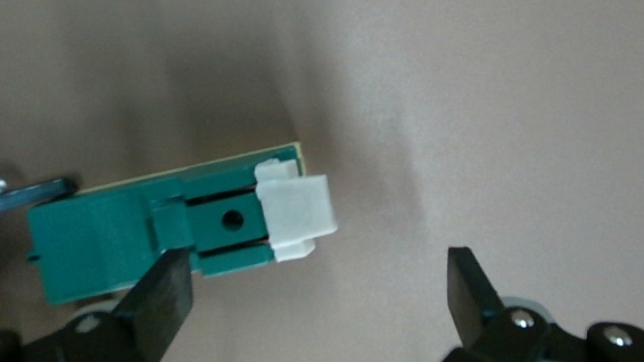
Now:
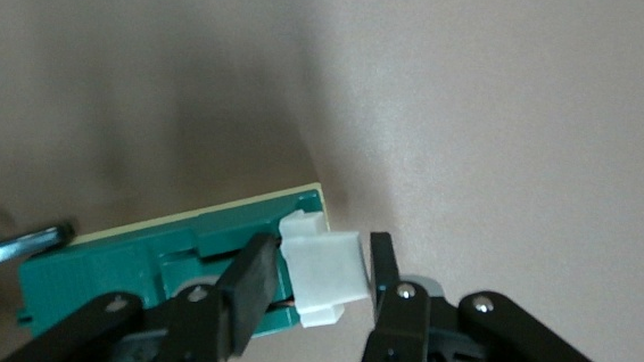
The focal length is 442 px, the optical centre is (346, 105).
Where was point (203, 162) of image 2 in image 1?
[193, 122]
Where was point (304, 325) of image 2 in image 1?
[278, 259]
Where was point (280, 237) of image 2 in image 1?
[255, 182]
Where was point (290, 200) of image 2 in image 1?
[268, 154]
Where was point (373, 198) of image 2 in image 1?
[351, 157]
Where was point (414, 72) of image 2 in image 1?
[390, 40]
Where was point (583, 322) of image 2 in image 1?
[548, 276]
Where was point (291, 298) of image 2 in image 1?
[266, 236]
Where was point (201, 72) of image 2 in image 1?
[192, 40]
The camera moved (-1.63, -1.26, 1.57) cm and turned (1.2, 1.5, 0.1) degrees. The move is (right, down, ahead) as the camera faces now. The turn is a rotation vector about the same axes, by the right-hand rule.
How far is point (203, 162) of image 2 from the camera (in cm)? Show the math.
Match in image 1: (193, 122)
Lens distortion: small
Without the rotation = (193, 122) rotated by (-1.2, -1.5, -0.1) degrees = (180, 132)
Parallax in y = 132 − 162 = -30 px
Pixels from centre = 132 − 105 = 27 px
Depth = (focal length × move down − pixels from centre × move ahead) ÷ parallax = (442 × (-1.26) − 27 × 1.57) ÷ (-30) = (-556.92 − 42.39) ÷ (-30) = -599.31 ÷ (-30) = 20.0 cm
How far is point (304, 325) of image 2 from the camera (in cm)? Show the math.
Match in image 1: (278, 259)
Lens distortion: small
Without the rotation = (278, 259) rotated by (-1.2, -1.5, -0.1) degrees = (266, 270)
Parallax in y = 270 − 325 = -55 px
Pixels from centre = 270 − 105 = 165 px
Depth = (focal length × move down − pixels from centre × move ahead) ÷ parallax = (442 × (-1.26) − 165 × 1.57) ÷ (-55) = (-556.92 − 259.05) ÷ (-55) = -815.97 ÷ (-55) = 14.8 cm
